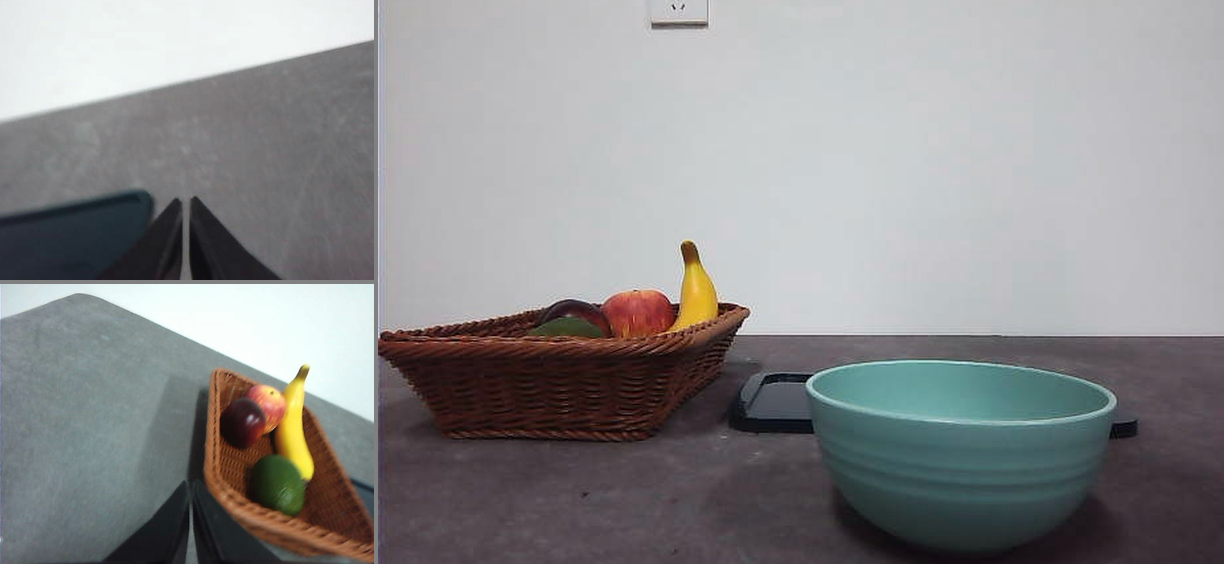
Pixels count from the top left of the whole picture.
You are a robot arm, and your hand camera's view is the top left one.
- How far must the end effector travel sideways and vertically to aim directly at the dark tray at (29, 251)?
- 16.4 centimeters to the left, 18.9 centimeters down
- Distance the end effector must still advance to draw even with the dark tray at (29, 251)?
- 19.8 centimeters
